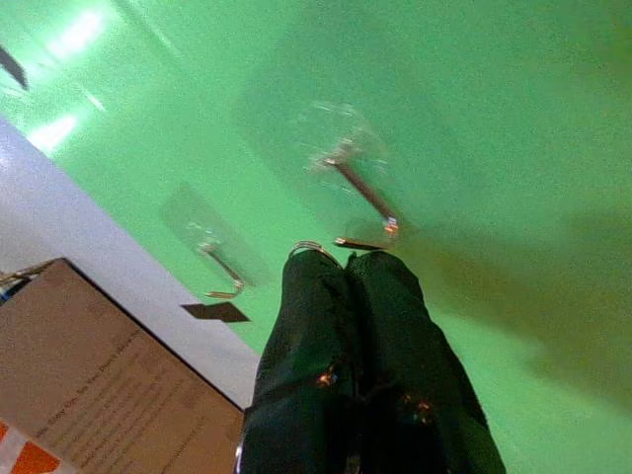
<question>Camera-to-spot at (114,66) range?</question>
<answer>14 cm.</answer>
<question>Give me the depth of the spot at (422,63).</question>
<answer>8 cm.</answer>
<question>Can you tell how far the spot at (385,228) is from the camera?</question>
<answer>11 cm.</answer>
